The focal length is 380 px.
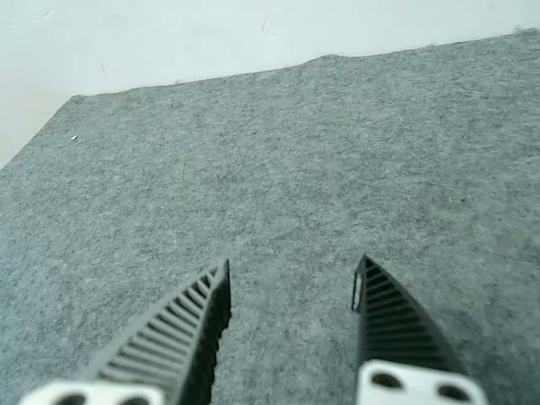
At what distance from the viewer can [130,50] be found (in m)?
0.467

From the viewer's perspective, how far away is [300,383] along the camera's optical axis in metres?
0.196

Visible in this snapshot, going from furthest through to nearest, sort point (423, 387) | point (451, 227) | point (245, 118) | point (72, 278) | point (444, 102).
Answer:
point (245, 118)
point (444, 102)
point (72, 278)
point (451, 227)
point (423, 387)

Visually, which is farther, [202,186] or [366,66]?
[366,66]

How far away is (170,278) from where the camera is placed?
0.267m

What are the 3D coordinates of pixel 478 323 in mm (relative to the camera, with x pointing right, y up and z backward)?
(107, -61, -194)

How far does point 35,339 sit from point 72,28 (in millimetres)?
369

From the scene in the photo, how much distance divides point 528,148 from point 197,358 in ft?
0.910

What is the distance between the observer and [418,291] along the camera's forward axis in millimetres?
214

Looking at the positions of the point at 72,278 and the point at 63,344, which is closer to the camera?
the point at 63,344

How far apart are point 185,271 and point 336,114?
197 millimetres

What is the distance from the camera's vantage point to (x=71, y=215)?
0.350 meters

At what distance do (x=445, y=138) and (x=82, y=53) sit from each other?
0.438 metres

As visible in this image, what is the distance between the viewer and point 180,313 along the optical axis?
0.097m

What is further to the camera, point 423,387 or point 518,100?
point 518,100

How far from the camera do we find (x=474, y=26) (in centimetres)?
37.6

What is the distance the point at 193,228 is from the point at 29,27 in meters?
0.372

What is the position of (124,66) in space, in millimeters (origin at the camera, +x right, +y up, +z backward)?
(-182, 174, -484)

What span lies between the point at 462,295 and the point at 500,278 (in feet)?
0.076

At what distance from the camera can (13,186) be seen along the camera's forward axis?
1.364 ft

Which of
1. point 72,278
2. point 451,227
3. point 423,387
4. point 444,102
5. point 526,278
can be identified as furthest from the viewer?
point 444,102

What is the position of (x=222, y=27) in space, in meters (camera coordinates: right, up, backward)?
(-0.052, 0.196, -0.426)

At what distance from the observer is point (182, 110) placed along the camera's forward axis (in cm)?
43.6
